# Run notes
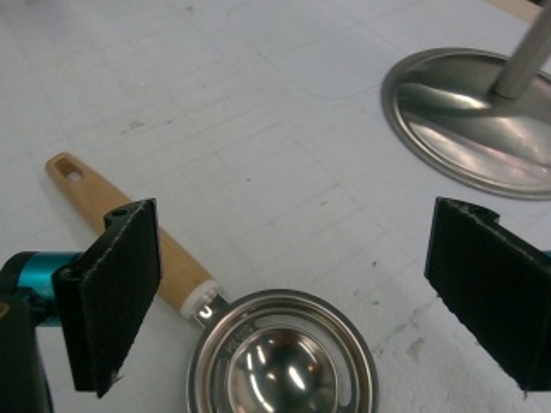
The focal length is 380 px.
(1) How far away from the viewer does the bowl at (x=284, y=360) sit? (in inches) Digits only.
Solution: 5.8
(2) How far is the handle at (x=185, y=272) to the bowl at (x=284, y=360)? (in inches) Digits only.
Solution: 2.1
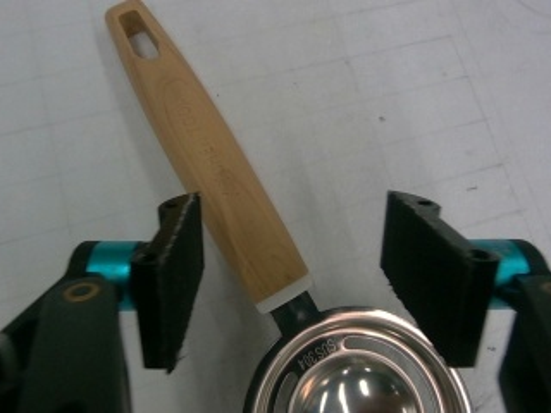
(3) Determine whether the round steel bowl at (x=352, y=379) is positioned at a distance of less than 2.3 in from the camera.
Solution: No
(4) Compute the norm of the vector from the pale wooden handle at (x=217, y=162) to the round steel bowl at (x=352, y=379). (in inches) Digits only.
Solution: 3.2
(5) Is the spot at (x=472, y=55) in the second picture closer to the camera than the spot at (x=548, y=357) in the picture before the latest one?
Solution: No
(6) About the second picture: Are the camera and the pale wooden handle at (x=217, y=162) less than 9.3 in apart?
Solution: Yes
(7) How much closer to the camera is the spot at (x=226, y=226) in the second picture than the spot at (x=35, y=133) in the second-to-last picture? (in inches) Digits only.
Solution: 4.3
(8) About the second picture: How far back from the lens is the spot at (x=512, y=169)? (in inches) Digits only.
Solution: 6.0
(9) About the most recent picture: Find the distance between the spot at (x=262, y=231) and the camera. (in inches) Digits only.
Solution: 4.6
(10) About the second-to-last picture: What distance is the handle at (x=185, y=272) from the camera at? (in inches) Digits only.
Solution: 6.2
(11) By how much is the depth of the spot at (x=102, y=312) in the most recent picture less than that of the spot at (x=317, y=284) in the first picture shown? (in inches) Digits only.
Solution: 4.8
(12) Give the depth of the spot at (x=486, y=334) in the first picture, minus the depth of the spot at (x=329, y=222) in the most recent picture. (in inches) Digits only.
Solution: -2.2
